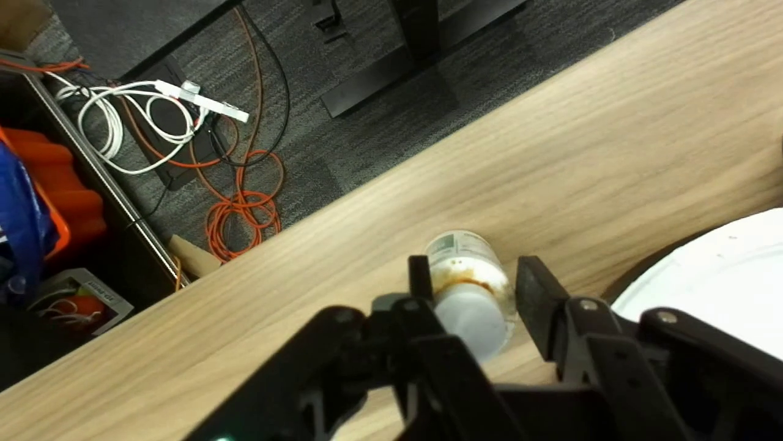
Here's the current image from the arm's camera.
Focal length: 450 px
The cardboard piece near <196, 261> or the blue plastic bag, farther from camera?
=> the cardboard piece
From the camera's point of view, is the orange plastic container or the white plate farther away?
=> the orange plastic container
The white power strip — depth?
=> 133.9 cm
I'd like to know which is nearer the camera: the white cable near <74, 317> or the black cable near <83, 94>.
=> the white cable
